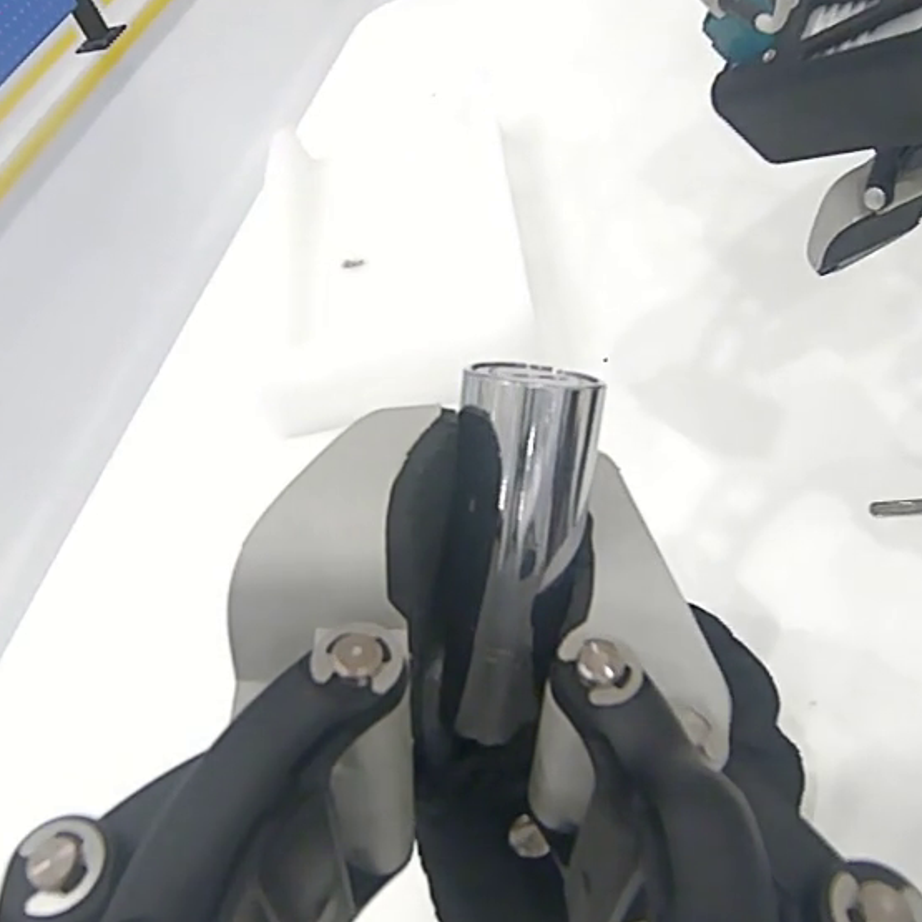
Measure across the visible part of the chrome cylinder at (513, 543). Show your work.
Real span ~ 5.0 cm
Edge pixels: (489, 742), (536, 366)
Span in the image = sqrt((536 - 489)**2 + (742 - 366)**2) = 379 px
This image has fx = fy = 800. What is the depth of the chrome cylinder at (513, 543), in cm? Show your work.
Depth = focal length * real span / span in the image = 800 * 5.0 / 379 = 10.6 cm
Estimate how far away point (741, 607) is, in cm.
33.4
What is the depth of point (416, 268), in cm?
49.6
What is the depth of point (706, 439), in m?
0.386
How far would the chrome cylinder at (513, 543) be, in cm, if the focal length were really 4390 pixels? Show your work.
Depth = focal length * real span / span in the image = 4390 * 5.0 / 379 = 57.9 cm
